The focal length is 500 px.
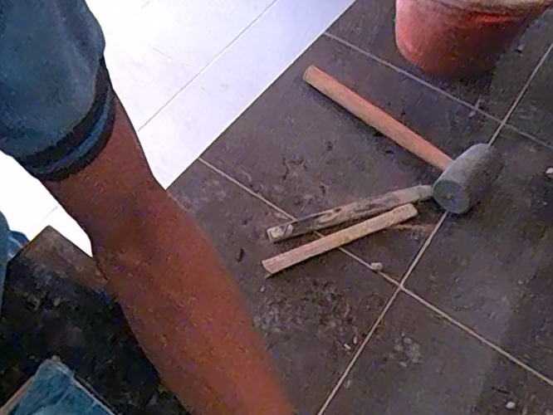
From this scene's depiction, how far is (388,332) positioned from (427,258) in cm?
10.7

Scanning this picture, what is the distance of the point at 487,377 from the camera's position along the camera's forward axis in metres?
0.523

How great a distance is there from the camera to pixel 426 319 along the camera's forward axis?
55.5cm

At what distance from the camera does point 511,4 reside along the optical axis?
626 mm

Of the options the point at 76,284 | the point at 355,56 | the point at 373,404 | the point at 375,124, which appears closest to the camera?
the point at 76,284

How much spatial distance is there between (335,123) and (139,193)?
42.8 cm

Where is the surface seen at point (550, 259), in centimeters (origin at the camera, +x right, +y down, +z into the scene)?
(33.2, 6.3, 60.4)

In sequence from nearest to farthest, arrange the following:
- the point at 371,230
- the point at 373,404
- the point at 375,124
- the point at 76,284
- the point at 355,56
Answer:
the point at 76,284 < the point at 373,404 < the point at 371,230 < the point at 375,124 < the point at 355,56

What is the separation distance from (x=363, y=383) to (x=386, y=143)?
1.023 ft

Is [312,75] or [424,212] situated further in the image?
[312,75]

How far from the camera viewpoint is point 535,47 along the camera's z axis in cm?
72.9

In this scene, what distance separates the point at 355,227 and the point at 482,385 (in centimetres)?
21.4

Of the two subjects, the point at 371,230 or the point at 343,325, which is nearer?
the point at 343,325

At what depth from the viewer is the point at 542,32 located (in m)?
0.702

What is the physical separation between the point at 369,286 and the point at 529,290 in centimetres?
19.1

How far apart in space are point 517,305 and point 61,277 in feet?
1.593

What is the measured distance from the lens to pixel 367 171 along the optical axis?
653 mm

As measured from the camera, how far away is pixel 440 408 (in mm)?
504

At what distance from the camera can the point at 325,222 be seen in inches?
23.51

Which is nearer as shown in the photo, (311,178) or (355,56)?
(311,178)

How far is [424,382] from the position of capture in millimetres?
516

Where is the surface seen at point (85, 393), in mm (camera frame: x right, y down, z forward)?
(-149, 145, 389)

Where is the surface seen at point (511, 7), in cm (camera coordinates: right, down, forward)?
(29.8, -25.4, 63.4)
